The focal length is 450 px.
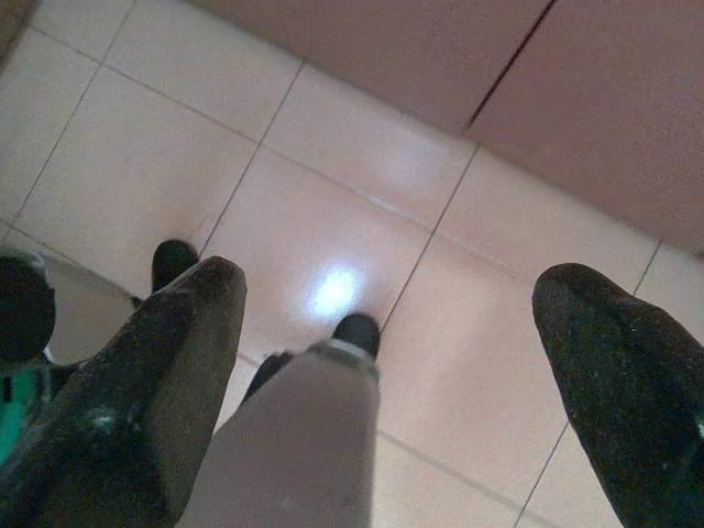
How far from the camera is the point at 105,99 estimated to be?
26.37 inches

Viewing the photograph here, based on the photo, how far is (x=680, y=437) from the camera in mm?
59

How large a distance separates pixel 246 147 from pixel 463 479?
569 mm

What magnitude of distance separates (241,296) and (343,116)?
1.944 feet

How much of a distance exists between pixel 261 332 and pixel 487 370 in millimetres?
328

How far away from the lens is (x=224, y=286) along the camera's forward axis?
8.8 cm

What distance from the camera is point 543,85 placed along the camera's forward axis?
415 mm

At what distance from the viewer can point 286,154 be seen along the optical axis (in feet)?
2.146

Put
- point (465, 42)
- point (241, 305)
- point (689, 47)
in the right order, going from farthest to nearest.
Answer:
point (465, 42) → point (689, 47) → point (241, 305)

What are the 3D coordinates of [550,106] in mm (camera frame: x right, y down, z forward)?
(198, -152, 439)

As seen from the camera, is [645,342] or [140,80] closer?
[645,342]

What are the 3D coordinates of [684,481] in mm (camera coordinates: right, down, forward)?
(44, 29, 58)

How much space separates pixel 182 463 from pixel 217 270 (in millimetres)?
38

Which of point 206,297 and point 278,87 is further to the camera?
point 278,87

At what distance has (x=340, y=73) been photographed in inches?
24.18

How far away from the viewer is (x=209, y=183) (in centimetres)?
65.8

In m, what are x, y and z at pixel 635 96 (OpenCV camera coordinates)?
(0.240, -0.138, 0.374)

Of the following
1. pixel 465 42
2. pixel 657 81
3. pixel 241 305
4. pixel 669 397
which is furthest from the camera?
pixel 465 42

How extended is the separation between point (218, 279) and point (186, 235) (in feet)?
2.001

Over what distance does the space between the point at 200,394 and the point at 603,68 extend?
412 millimetres

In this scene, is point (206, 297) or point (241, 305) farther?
point (241, 305)

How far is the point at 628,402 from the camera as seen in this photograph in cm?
6.8

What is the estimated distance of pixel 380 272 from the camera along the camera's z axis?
0.641m
